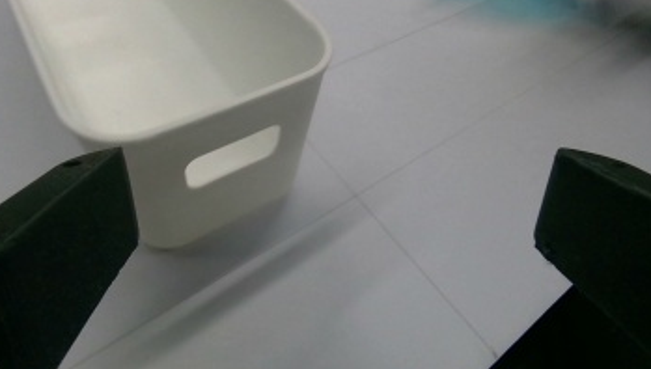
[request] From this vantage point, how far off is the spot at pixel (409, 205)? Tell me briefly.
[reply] I'd say 23.4 cm.
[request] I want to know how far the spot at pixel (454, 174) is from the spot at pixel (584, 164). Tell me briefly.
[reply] Estimated: 17.6 cm.
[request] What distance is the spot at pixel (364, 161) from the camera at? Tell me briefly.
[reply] Close to 24.7 cm.
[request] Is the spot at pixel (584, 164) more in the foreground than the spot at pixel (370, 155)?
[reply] Yes.
